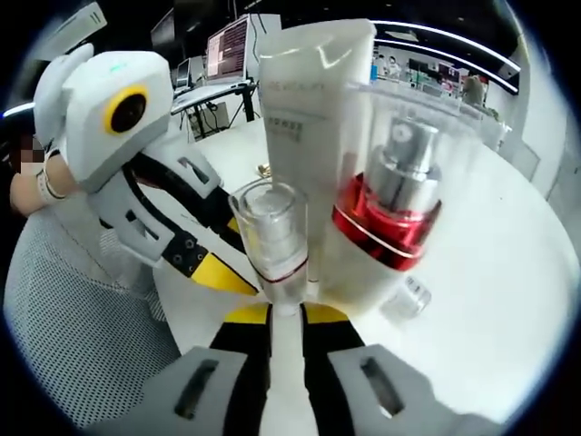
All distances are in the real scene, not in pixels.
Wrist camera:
- distance between the spot at pixel (x=229, y=75) and the spot at pixel (x=292, y=358): 28.5in.
- range to the spot at pixel (x=266, y=70): 2.7in.
- the spot at pixel (x=199, y=191) z distance from camera: 4.6in.
- the spot at pixel (x=201, y=270) distance from viewpoint: 4.0in.
